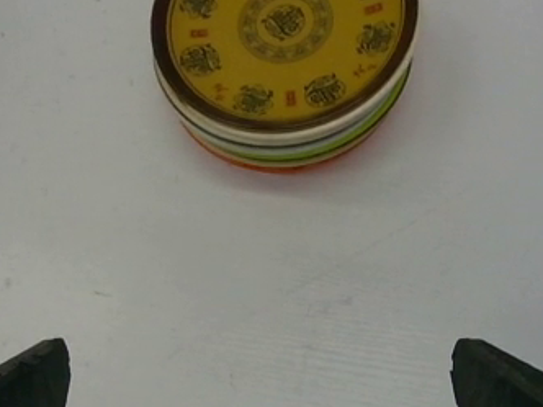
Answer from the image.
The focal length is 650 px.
How far is the spot at (169, 388) from the spot at (123, 299)? (in metres)
About 0.062 m.

Tell me how far it is between the spot at (447, 107) and the spot at (254, 365). (in metres)
Approximately 0.204 m.

The spot at (133, 12) nearer to the lens than the spot at (298, 366)?
No

Please report the distance between the lens and the spot at (118, 272). (in metres)
Somewhere near 0.396 m.

What distance is the spot at (254, 365) from the camera at? (in metres)
Maybe 0.369 m.

